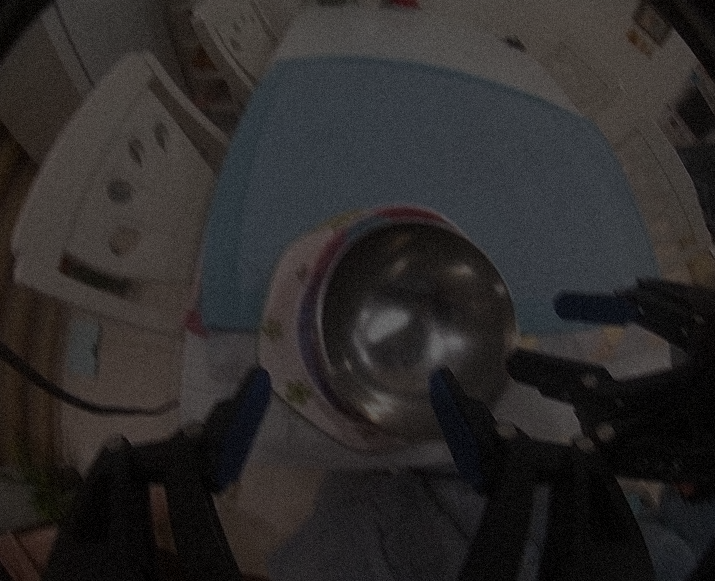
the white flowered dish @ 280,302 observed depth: 219 millimetres
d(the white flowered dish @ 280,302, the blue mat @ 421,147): 277 millimetres
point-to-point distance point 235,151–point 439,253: 305 millimetres
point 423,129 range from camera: 357 millimetres
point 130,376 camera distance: 900 millimetres
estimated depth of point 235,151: 321 millimetres
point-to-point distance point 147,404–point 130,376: 147 millimetres
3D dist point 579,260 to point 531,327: 147 millimetres
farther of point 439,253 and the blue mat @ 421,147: The blue mat @ 421,147
